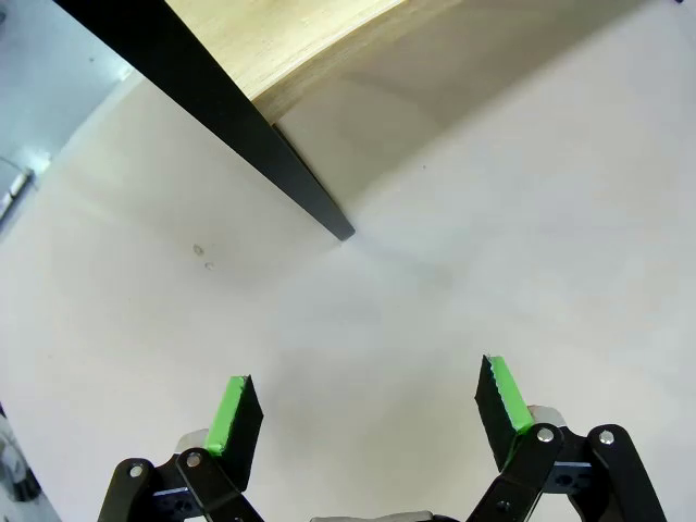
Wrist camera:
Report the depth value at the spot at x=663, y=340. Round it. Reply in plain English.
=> I'd estimate 21 centimeters.
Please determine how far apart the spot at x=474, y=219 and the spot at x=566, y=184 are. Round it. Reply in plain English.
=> About 7 centimeters, straight-line.
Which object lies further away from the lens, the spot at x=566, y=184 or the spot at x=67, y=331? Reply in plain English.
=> It's the spot at x=67, y=331.
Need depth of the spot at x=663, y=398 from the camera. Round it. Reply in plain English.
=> Depth: 20 centimeters.
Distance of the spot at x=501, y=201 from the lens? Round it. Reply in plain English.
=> That's 23 centimeters.
